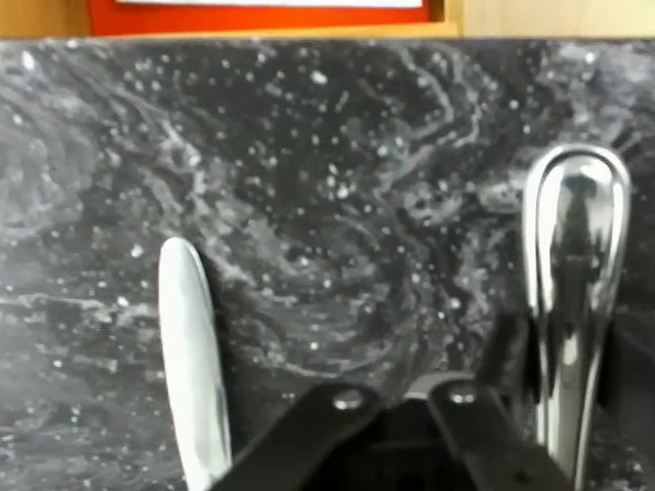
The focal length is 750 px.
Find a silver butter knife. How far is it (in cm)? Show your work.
Position in the image: (194, 369)
Edges: (165, 372), (220, 364)
Apparent size = sqrt((220 - 165)**2 + (372 - 364)**2) = 56 px
Physical size ~ 1.2 cm
Distance from the camera = focal length * physical size / apparent size = 750 * 1.2 / 56 = 16.1 cm
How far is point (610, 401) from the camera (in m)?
0.165
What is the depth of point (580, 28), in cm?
29.7
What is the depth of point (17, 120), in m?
0.156
